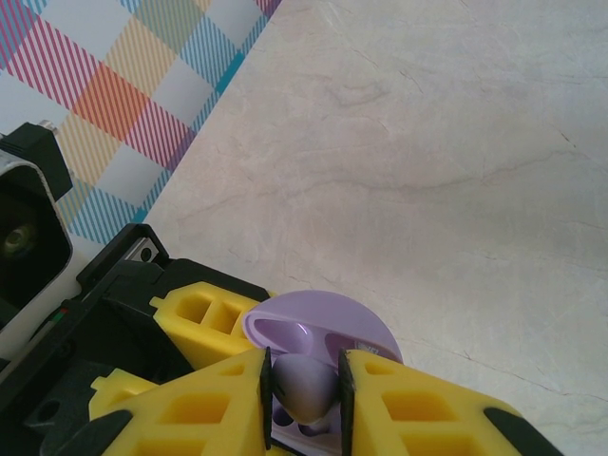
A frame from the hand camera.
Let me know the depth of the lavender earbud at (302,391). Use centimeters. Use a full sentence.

In this image, the depth of the lavender earbud at (302,391) is roughly 9 centimeters.

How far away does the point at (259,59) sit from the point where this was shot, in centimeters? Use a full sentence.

From where the picture was taken, the point at (259,59) is about 62 centimeters away.

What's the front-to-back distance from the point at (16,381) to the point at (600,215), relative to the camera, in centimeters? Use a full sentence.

The depth of the point at (600,215) minus the depth of the point at (16,381) comes out to 16 centimeters.

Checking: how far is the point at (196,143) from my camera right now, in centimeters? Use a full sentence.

Measured from the camera, the point at (196,143) is 63 centimeters away.

